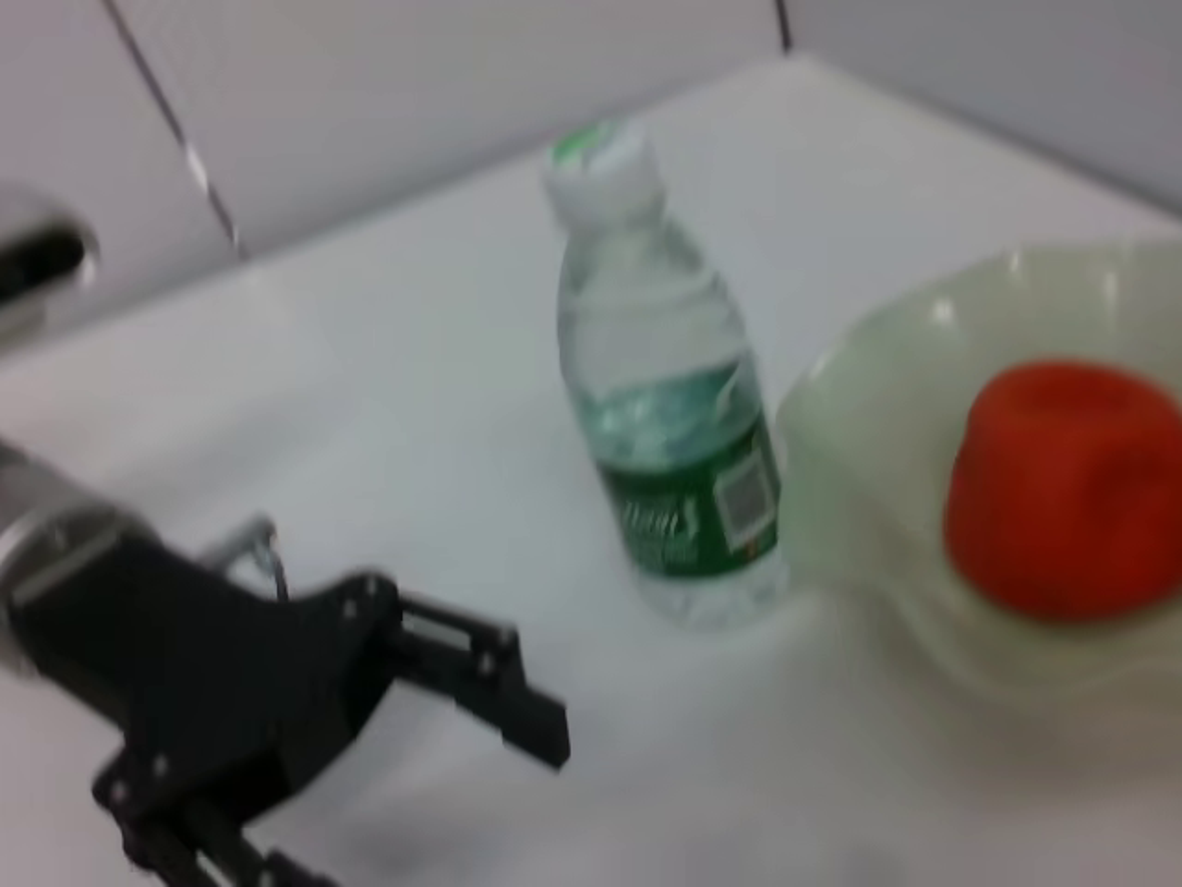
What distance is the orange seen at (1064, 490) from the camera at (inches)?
Its depth is about 12.9 inches.

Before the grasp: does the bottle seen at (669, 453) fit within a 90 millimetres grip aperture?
Yes

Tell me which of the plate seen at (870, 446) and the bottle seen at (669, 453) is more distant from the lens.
The plate.

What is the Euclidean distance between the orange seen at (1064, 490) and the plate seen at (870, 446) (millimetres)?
About 84 millimetres apart.

